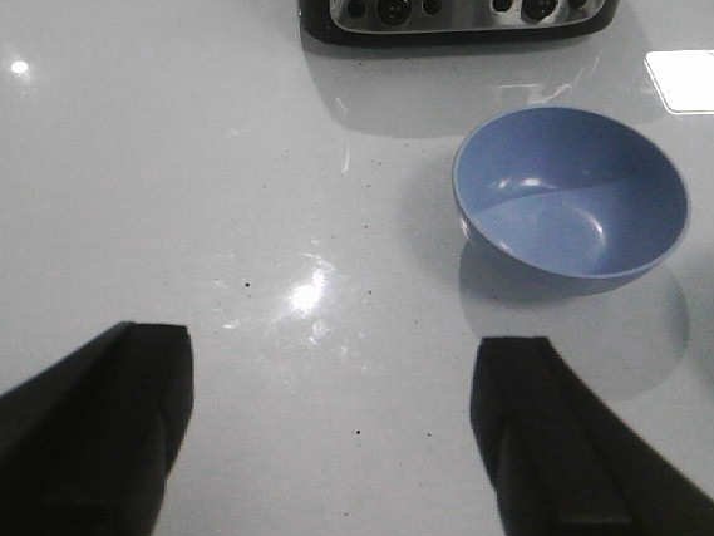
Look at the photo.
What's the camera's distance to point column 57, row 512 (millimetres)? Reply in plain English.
Point column 57, row 512 appears at a camera distance of 78 millimetres.
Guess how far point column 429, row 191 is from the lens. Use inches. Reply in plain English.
Point column 429, row 191 appears at a camera distance of 17.1 inches.
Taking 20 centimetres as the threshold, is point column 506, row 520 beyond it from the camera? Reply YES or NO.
NO
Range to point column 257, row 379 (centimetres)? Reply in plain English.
The camera is separated from point column 257, row 379 by 35.5 centimetres.
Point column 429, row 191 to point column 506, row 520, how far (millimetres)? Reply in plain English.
Measured in 3D, the distance from point column 429, row 191 to point column 506, row 520 is 350 millimetres.
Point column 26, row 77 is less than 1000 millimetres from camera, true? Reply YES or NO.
YES
